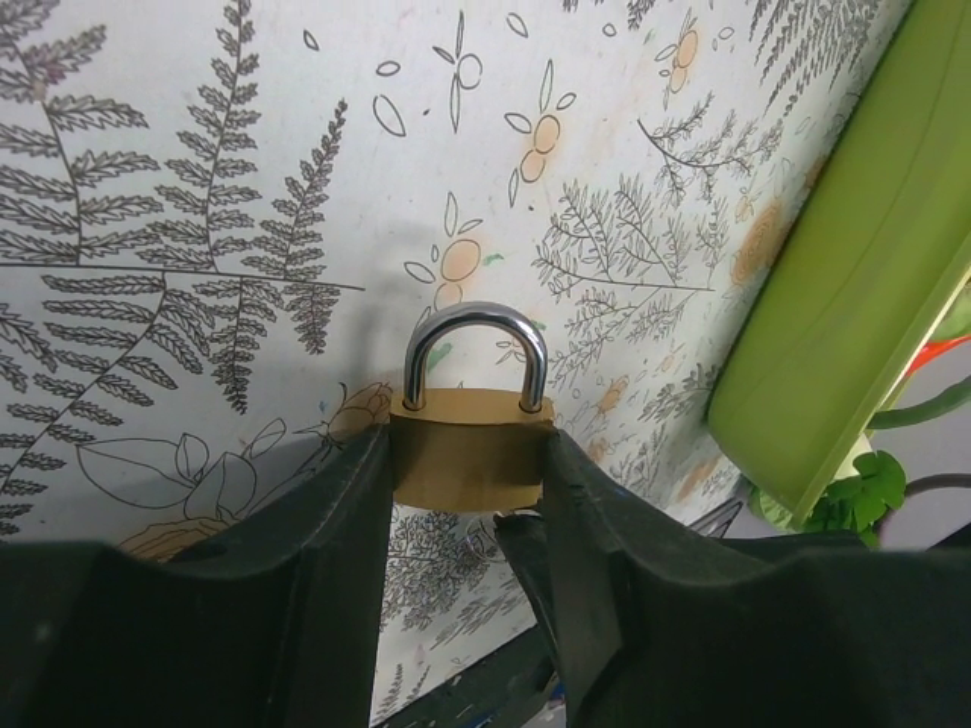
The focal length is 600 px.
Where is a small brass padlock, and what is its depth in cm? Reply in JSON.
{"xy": [466, 446], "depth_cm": 13.4}
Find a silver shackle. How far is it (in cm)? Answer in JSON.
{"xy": [477, 311], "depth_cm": 11.9}
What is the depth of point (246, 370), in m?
0.114
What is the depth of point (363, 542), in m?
0.099
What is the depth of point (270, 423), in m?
0.124
